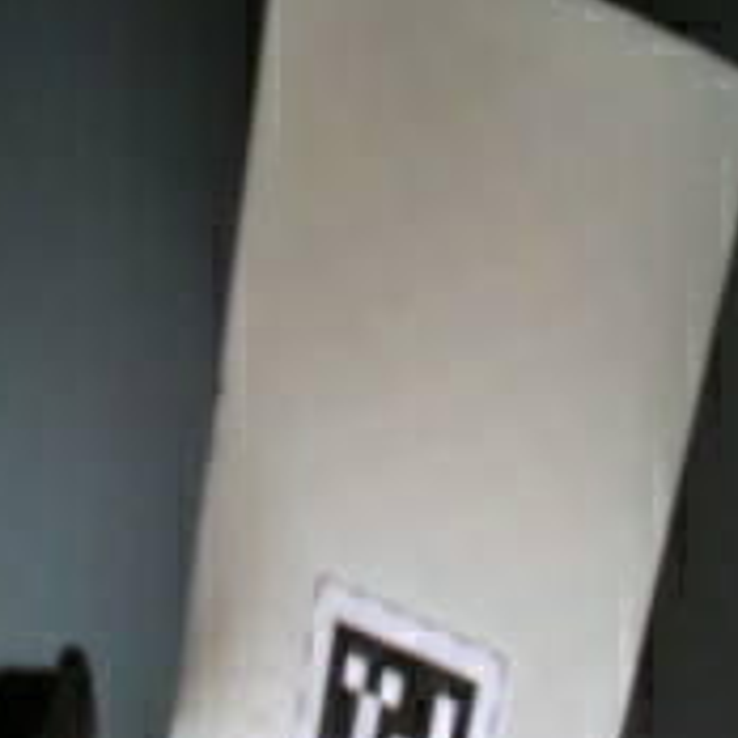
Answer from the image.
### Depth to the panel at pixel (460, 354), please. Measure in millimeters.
about 86mm

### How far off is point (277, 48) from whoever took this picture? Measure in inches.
about 3.2in

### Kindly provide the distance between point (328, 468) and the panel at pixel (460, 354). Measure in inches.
about 0.8in

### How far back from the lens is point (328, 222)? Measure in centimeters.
about 8.4cm

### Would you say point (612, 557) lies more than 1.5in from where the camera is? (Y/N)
Y

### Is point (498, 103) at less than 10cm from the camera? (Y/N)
Y

